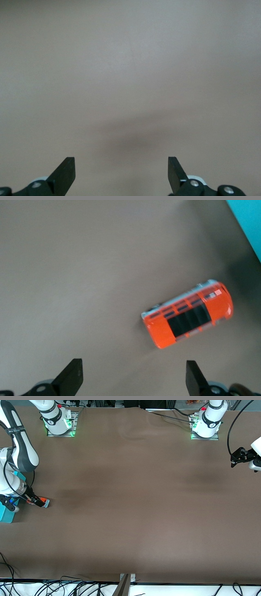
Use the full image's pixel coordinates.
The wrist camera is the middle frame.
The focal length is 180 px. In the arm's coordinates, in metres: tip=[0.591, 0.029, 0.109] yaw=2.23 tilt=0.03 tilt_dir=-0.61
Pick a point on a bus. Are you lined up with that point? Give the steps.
Bus: pixel (188, 314)
Going straight down, the gripper lands at: (141, 328)
Offset right in the picture ≈ 0.061 m
Offset up in the picture ≈ 0.033 m
Picture right, in the arm's axes = (cos(yaw), sin(yaw)) = (cos(2.23), sin(2.23)) = (-0.612, 0.790)
Picture up, in the arm's axes = (-sin(yaw), cos(yaw)) = (-0.790, -0.612)
Move = offset right × picture right + offset up × picture up = 0.061 × (-0.612, 0.790) + 0.033 × (-0.790, -0.612) = (-0.063, 0.028) m
Goal = tip + move = (0.591, 0.029) + (-0.063, 0.028) = (0.528, 0.057) m
Length of the move = √((-0.063)² + 0.028²) = 0.069 m
Lined up (within 0.02 m)? 0.069 ≥ 0.02, so no
